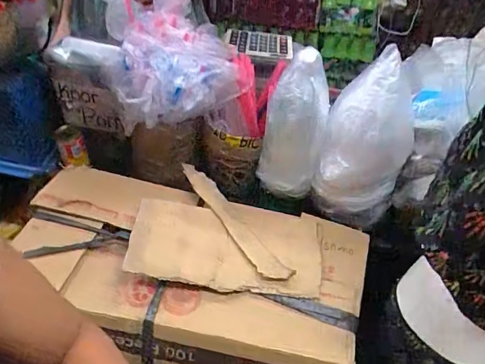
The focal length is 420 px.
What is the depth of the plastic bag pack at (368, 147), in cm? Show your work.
Edges: (392, 44), (347, 224)
True size: about 29.8 cm
Size in the image = sqrt((392 - 347)^2 + (224 - 44)^2) = 186 px
Distance from the camera = focal length * true size / size in the image = 420 * 29.8 / 186 = 67.3 cm
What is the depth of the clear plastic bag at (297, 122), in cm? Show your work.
Edges: (311, 46), (279, 195)
True size: about 25.8 cm
Size in the image = sqrt((311 - 279)^2 + (195 - 46)^2) = 152 px
Distance from the camera = focal length * true size / size in the image = 420 * 25.8 / 152 = 71.3 cm
